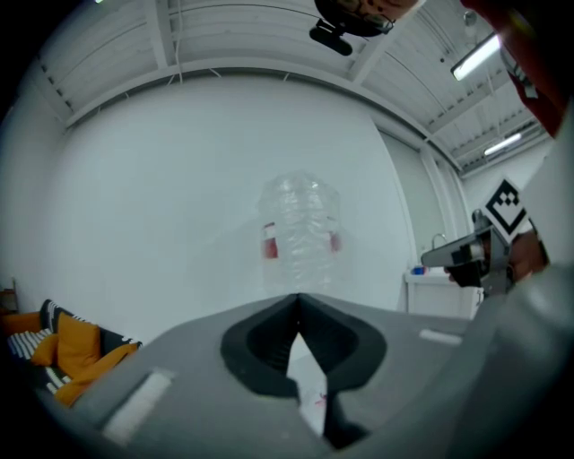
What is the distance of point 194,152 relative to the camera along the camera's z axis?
60.2 centimetres

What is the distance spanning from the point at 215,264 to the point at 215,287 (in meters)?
0.090

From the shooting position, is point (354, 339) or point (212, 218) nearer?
point (354, 339)

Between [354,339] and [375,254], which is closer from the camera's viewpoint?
[354,339]

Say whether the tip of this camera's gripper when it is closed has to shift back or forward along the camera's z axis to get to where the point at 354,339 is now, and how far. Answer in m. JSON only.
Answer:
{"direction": "back", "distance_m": 0.063}

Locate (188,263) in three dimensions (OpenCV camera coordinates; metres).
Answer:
(-0.428, 0.145, 0.469)

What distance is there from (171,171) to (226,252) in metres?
0.546

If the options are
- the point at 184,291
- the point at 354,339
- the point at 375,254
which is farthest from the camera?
the point at 375,254

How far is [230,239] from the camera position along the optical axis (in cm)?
53.4

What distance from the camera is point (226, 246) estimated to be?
0.522m

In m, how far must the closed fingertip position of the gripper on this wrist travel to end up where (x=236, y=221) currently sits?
0.525

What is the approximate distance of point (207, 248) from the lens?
505 millimetres

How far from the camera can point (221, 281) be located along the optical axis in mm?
479

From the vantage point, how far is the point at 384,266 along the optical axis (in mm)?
712

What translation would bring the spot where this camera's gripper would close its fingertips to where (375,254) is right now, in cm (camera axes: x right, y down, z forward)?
(47.7, 10.1, 60.4)

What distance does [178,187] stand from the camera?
21.10 inches

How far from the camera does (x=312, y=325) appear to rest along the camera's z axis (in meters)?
0.079

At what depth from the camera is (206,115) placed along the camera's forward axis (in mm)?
698

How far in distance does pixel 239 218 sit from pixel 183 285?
0.372 meters

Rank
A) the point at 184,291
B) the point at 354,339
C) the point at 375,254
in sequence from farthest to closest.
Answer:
the point at 375,254 > the point at 184,291 > the point at 354,339

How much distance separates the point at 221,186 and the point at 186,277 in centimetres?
43.4

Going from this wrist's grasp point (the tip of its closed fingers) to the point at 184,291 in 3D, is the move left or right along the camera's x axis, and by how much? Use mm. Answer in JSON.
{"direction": "left", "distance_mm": 447}

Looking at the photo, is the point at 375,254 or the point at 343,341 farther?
the point at 375,254

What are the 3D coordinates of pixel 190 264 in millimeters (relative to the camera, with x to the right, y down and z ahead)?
(-419, 152, 469)

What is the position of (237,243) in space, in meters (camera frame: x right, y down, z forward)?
(-0.229, 0.064, 0.534)

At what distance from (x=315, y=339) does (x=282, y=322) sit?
0.088 ft

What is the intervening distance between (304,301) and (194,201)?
0.670m
